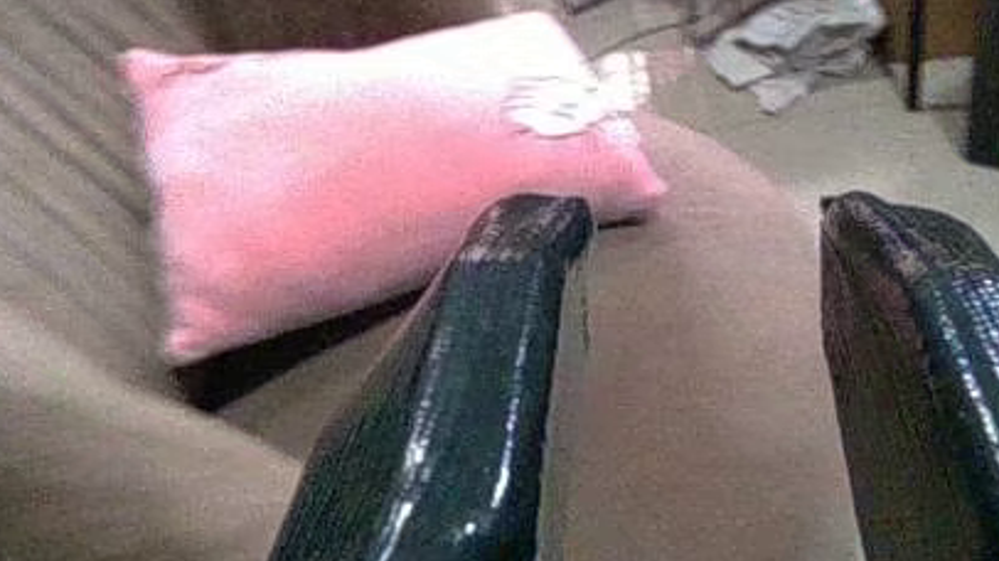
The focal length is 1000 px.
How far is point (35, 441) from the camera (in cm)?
40.0
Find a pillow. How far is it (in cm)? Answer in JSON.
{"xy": [318, 180], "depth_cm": 72.8}
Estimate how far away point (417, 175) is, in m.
0.748
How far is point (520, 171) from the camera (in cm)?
77.0
